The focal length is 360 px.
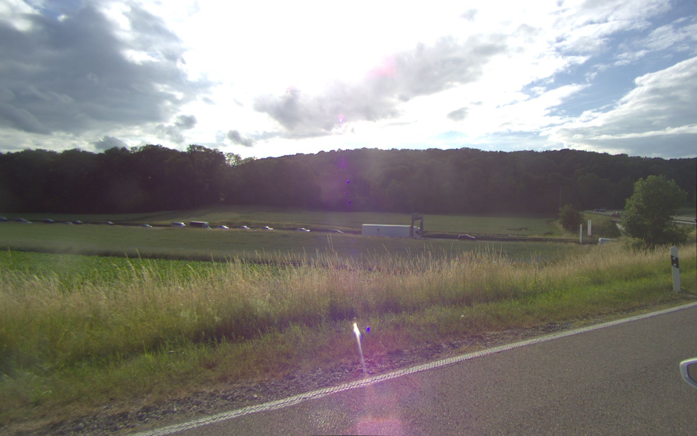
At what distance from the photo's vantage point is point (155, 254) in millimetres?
33476

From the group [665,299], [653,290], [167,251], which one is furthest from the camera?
[167,251]

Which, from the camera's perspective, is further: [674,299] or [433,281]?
[674,299]

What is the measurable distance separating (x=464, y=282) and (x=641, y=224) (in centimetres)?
4206

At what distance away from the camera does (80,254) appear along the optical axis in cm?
3186

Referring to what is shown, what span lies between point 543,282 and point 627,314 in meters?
2.54

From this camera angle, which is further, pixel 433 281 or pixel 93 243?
pixel 93 243

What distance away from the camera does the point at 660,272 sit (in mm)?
10605

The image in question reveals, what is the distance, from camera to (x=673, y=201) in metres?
36.6

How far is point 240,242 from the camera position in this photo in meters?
68.1

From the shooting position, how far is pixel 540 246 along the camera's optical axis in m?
63.5

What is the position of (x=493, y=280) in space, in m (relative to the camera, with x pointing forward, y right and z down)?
(7.80, 3.11, 1.25)

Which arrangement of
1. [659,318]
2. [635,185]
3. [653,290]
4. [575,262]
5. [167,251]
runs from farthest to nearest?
[635,185]
[167,251]
[575,262]
[653,290]
[659,318]

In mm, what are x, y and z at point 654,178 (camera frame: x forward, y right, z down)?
(37114, 31503, -4167)

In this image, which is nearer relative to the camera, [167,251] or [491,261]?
[491,261]

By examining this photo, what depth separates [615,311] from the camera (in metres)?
6.24

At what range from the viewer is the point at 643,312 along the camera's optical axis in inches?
242

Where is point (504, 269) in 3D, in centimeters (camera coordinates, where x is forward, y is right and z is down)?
(898, 386, 117)

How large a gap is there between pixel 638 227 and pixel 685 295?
124 ft

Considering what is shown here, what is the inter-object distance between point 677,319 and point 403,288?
4.38m

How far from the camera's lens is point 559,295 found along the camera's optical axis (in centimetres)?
702

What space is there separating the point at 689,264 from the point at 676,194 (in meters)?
32.0

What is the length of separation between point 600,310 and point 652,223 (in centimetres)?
4029
